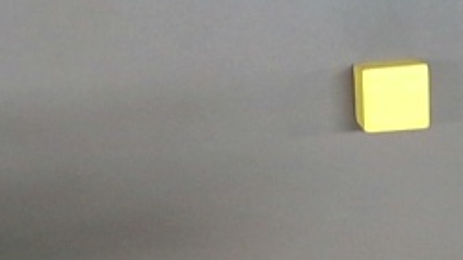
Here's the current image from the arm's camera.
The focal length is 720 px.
<question>Give your best guess for how wide the yellow block is. Measure in centimetres. No need to be exact.</question>
<answer>About 5 centimeters, judging by the image.</answer>
<question>camera to the yellow block distance pls
Measure in centimetres. No need to be exact.</question>
<answer>The depth is 55 centimeters.</answer>
